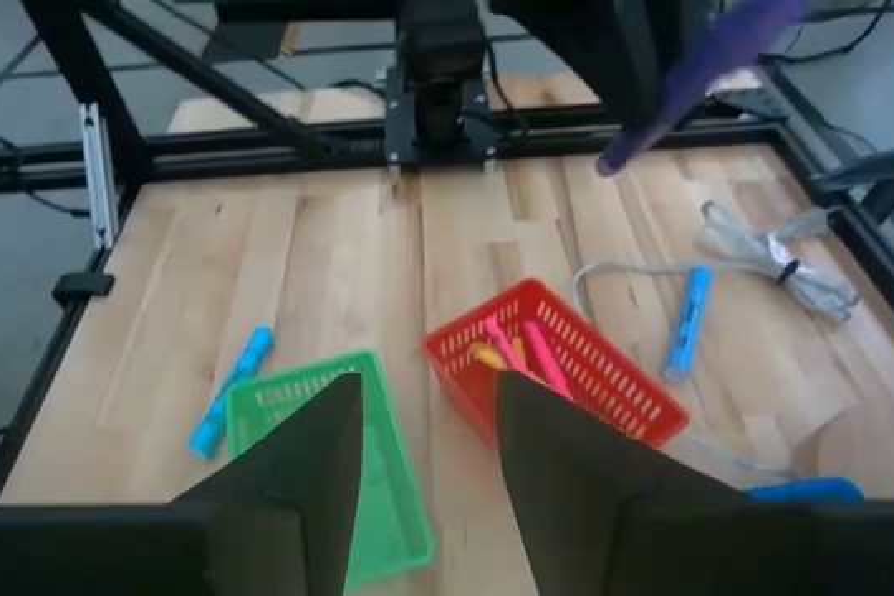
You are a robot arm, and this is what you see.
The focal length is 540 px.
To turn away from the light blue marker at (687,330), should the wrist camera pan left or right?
Left.
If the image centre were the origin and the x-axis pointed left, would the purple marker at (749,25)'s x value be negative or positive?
Negative.
